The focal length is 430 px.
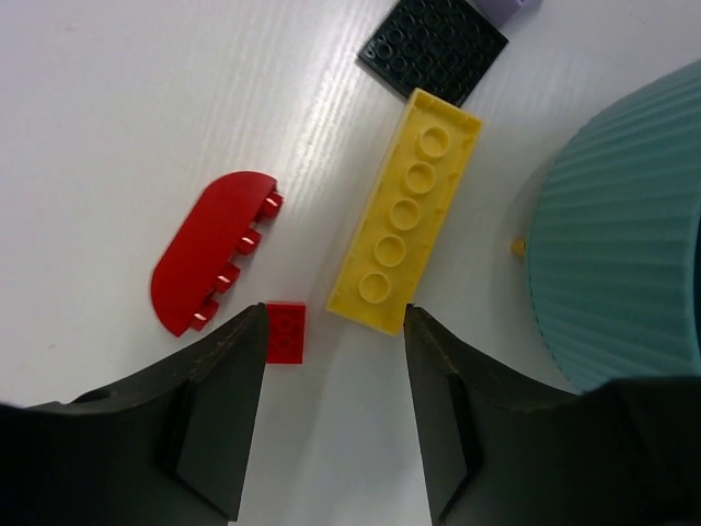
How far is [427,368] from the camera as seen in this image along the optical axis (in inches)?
4.17

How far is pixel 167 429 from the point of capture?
72 millimetres

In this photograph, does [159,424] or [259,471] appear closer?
[159,424]

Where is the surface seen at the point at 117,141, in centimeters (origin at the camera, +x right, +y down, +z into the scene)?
(-9.3, -4.8, 16.6)

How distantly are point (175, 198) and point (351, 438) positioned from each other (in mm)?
125

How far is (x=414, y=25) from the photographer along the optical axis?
179 mm

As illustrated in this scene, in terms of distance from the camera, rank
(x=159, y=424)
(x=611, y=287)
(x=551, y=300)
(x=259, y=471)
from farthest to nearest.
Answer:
(x=259, y=471), (x=551, y=300), (x=611, y=287), (x=159, y=424)

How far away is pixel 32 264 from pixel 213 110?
0.092 m

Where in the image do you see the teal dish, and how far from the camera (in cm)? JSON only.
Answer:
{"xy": [624, 241], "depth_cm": 11.9}

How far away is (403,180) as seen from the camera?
0.173m

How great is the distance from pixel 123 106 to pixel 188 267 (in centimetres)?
7.4

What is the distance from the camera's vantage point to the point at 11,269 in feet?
0.535

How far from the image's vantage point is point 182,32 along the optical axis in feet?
0.551

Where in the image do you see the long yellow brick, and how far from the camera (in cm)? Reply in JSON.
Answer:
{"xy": [408, 210], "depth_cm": 17.6}

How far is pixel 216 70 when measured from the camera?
17.1 cm

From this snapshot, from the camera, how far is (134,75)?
0.545 feet

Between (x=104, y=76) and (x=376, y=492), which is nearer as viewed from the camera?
(x=104, y=76)

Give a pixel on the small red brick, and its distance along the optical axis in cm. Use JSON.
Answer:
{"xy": [287, 331], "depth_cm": 17.3}

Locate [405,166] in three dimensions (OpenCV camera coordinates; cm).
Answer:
(2.1, -4.0, 17.5)

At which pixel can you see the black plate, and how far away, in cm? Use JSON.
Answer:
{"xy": [434, 46], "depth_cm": 18.1}
